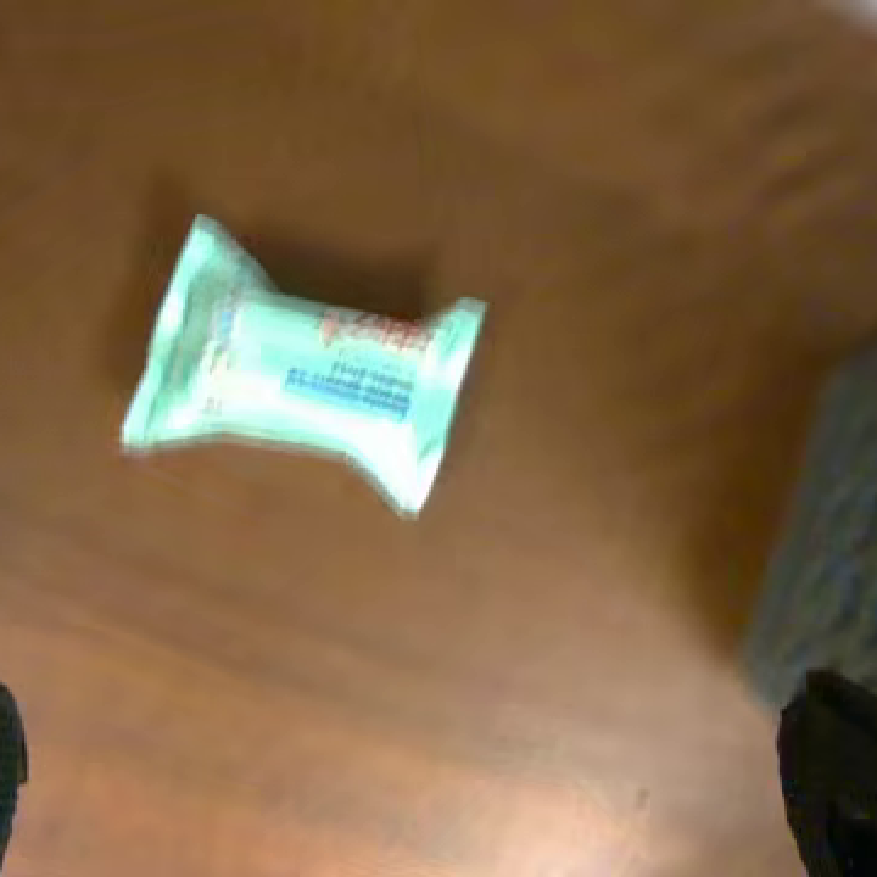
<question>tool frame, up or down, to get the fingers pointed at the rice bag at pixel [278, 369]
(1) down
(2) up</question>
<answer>1</answer>
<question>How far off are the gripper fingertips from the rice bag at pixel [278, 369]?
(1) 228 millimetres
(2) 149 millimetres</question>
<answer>1</answer>
